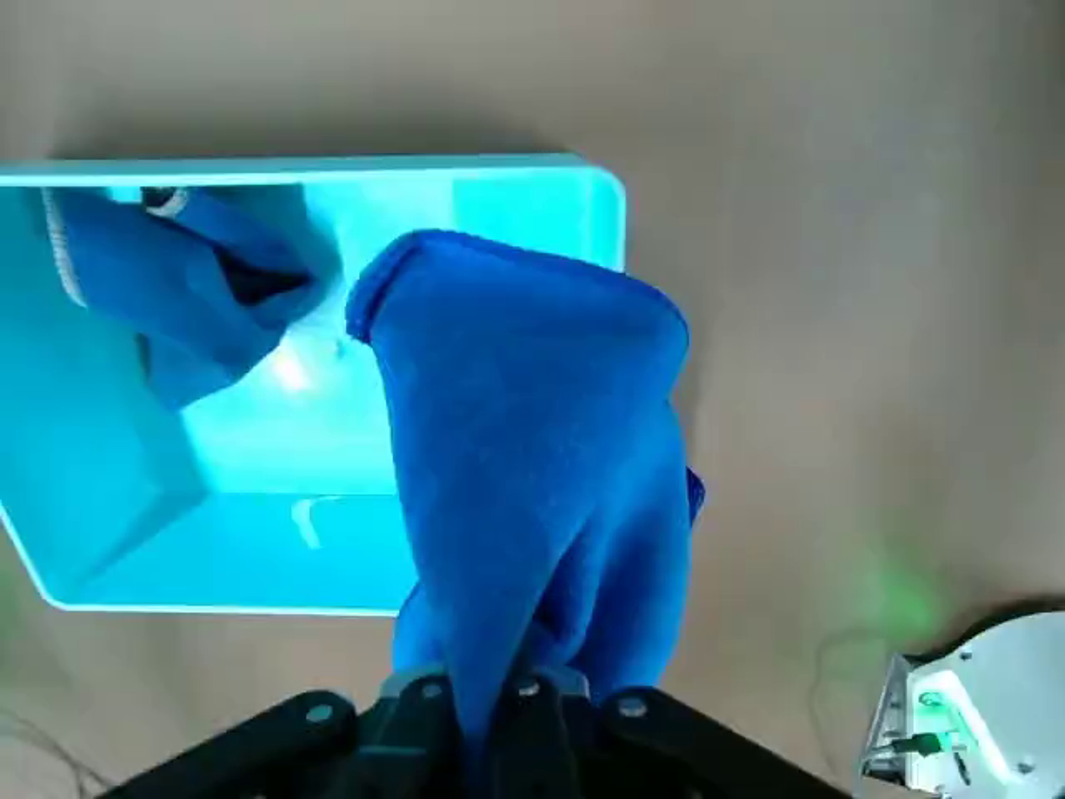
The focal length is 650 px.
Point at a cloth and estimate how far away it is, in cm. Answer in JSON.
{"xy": [530, 365], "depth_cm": 13.6}
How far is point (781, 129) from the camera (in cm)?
32.7
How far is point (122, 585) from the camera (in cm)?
38.3
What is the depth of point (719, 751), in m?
0.090
